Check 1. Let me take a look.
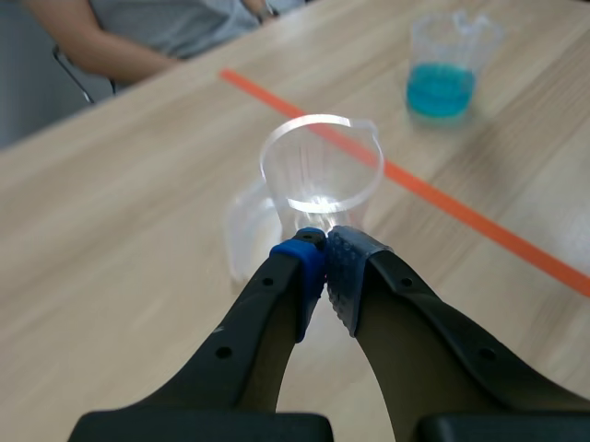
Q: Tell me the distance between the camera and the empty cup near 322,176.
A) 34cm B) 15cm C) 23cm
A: A) 34cm
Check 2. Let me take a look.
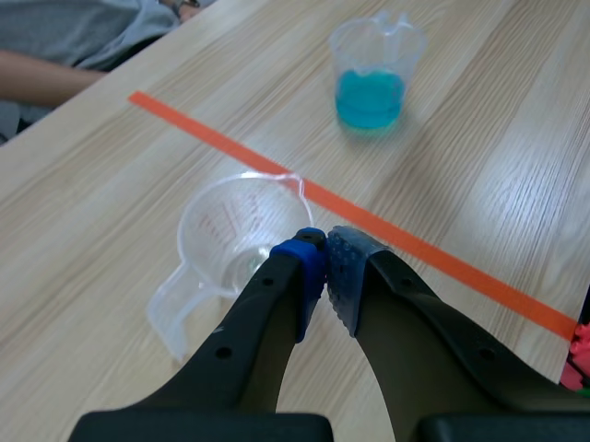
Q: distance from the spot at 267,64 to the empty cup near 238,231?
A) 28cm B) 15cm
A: A) 28cm
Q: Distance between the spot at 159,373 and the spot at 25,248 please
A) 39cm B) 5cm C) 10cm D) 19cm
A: D) 19cm
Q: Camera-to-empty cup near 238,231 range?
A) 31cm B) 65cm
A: A) 31cm
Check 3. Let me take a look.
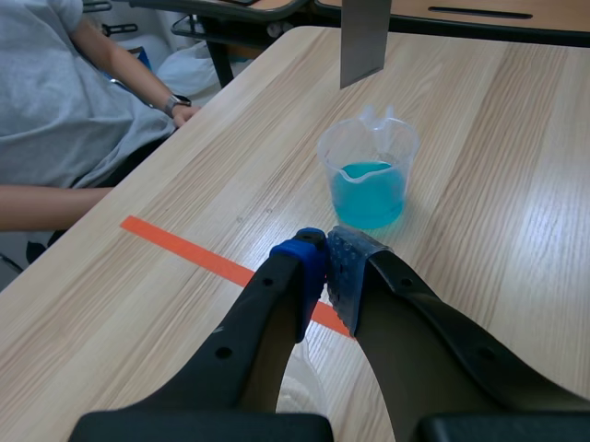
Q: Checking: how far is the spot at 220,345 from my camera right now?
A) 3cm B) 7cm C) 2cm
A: B) 7cm
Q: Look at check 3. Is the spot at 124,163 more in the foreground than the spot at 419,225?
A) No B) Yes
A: A) No
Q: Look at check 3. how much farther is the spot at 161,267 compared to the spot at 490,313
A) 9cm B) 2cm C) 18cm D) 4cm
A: A) 9cm
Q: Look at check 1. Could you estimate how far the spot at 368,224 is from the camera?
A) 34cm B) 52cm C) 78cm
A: A) 34cm
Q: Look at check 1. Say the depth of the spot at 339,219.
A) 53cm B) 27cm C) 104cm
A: B) 27cm
